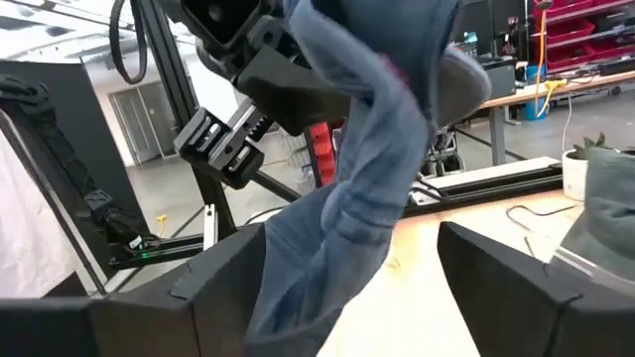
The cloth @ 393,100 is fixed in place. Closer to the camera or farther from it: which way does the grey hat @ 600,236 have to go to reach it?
closer
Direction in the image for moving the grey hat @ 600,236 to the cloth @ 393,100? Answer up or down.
up
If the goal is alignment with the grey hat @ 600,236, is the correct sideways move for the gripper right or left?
right
